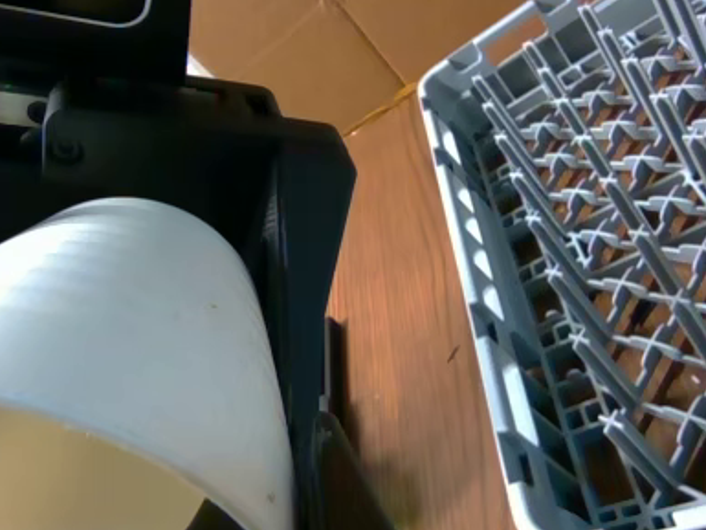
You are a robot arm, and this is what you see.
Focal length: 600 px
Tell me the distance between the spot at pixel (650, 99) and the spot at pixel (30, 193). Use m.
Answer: 0.51
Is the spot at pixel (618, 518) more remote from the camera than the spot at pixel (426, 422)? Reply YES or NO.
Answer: NO
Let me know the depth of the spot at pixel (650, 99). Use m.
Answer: 0.51
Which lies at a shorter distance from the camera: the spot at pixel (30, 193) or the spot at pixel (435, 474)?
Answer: spot at pixel (30, 193)
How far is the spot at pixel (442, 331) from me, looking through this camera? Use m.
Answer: 0.55
